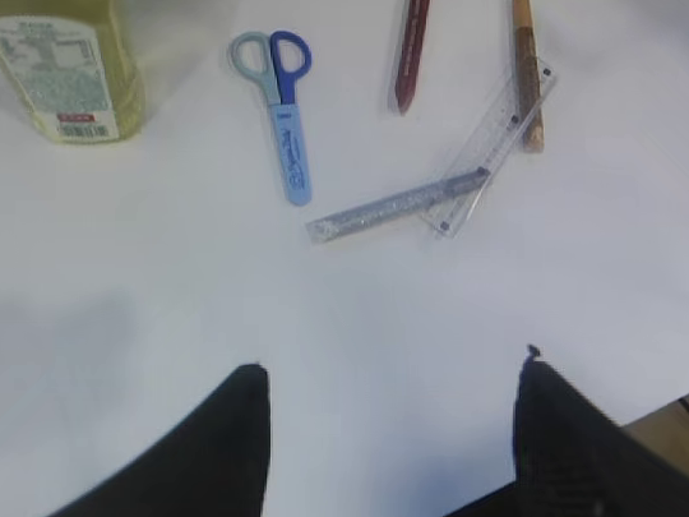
Query: need to line up on the blue scissors at (277, 83), how much each way
Give it in inches.
Result: left by 2.9 inches and up by 0.8 inches
Query: Is the gripper more to the left than the ruler at (445, 202) is? Answer yes or no.
Result: yes
Query: How far must the jaws travel forward to reach the level of the ruler at (445, 202)? Give it in inches.
Result: about 12.1 inches
Query: From this vantage point, how far off is the blue scissors at (277, 83)? Give it in inches.
Result: about 16.6 inches
